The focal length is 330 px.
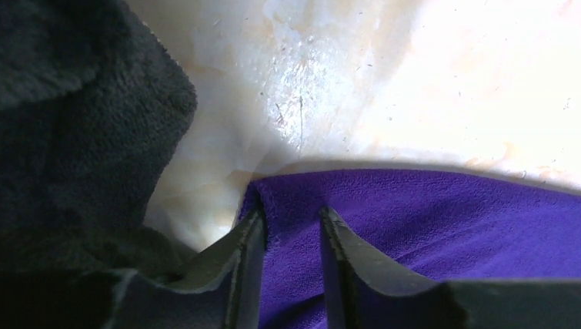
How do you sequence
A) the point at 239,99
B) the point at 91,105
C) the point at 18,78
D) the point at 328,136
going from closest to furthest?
the point at 18,78, the point at 91,105, the point at 239,99, the point at 328,136

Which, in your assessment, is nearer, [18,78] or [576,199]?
[18,78]

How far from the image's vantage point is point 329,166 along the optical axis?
0.15 meters

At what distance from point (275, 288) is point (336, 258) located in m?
0.09

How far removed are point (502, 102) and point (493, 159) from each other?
0.117 ft

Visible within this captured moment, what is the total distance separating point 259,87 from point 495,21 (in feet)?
0.35

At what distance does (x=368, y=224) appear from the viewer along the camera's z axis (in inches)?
7.02

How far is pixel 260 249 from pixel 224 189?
0.112 ft

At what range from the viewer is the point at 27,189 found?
2.68 inches

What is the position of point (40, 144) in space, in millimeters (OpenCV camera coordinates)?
(-49, -4, 64)

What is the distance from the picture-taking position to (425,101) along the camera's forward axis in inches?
6.06

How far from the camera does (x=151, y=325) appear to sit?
0.04 metres

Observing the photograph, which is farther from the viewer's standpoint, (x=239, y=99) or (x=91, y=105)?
(x=239, y=99)

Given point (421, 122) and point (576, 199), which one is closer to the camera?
point (421, 122)

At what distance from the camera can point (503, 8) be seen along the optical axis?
5.61 inches

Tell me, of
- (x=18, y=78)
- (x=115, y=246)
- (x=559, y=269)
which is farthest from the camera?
(x=559, y=269)

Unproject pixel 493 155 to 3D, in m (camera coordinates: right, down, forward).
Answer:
(0.116, -0.005, 0.188)

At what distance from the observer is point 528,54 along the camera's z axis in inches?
6.27

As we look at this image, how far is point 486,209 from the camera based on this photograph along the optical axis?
0.646 feet

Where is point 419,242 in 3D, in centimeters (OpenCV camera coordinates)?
(7.4, 4.4, 18.8)

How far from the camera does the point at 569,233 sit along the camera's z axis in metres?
0.24

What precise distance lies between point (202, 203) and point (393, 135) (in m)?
0.09

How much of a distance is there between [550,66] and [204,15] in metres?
0.17
